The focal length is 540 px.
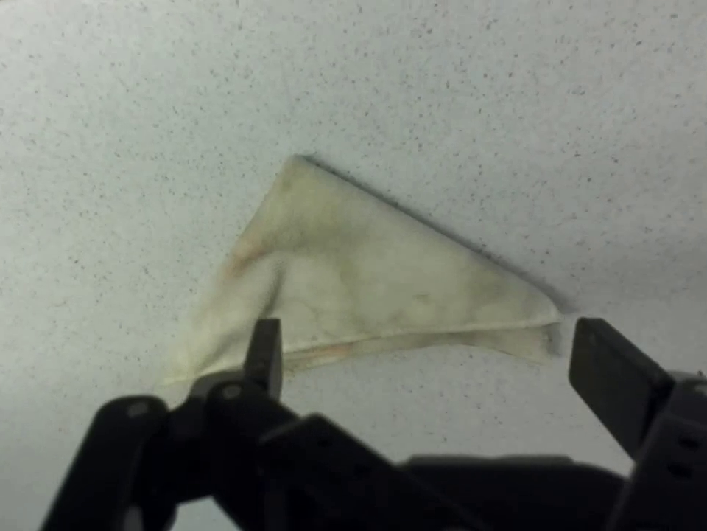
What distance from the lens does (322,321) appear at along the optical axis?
37.6cm

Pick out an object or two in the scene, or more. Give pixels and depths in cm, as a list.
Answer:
- stained beige cloth (392,273): 35.3 cm

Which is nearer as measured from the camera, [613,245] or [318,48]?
[318,48]

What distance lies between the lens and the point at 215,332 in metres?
0.391

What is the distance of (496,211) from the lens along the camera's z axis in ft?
1.137

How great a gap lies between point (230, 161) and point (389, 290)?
0.132 metres

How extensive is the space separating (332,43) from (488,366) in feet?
0.789

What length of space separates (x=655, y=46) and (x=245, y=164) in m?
0.241

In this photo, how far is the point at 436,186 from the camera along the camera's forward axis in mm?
341

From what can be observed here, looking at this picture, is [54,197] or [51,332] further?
[51,332]

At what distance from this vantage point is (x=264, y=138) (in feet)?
1.089

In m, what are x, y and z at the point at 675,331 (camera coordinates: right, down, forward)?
(0.216, 0.044, 0.378)

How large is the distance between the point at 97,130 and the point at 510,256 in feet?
0.909

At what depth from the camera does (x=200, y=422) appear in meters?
0.111

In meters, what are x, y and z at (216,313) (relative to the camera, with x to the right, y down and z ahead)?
(-0.099, 0.035, 0.384)

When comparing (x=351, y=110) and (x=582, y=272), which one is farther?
(x=582, y=272)

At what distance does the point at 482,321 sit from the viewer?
14.63 inches

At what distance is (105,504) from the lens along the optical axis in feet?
0.269
